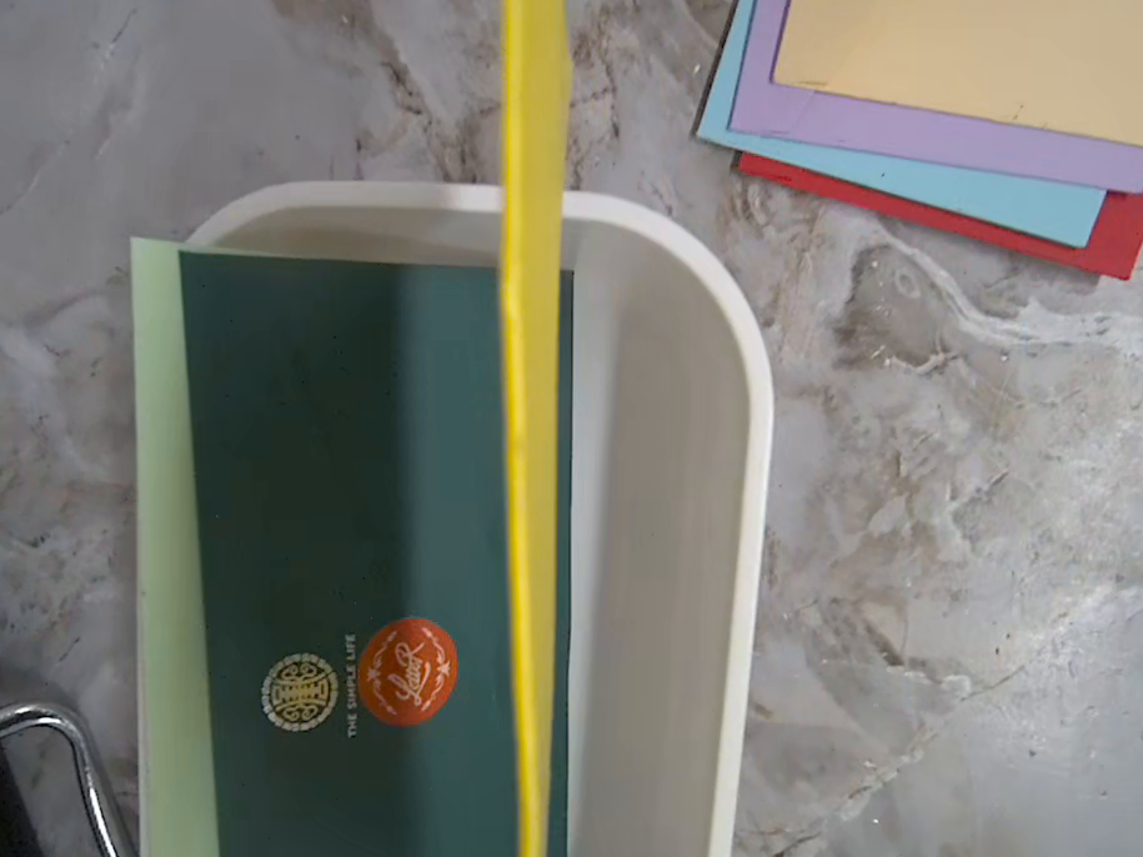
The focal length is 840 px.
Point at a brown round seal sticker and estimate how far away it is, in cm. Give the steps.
Location: (412, 653)
Edges: (406, 619), (406, 725)
Apparent span = 725 - 619 = 106 px
True span: about 2.9 cm
Depth = focal length * true span / apparent span = 840 * 2.9 / 106 = 23.0 cm
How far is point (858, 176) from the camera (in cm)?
23.8
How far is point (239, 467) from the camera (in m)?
0.217
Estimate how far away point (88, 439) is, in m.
0.296
